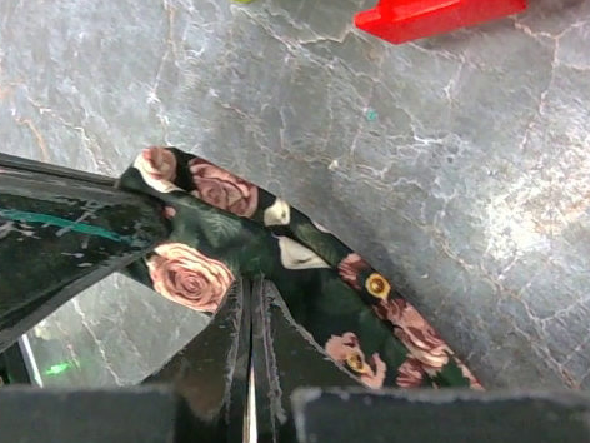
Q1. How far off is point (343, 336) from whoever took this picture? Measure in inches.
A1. 6 in

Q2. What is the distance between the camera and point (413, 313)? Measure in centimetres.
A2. 14 cm

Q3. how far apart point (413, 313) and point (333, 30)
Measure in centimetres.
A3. 9 cm

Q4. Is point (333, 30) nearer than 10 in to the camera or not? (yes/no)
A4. yes

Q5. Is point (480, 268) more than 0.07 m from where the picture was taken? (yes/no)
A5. yes

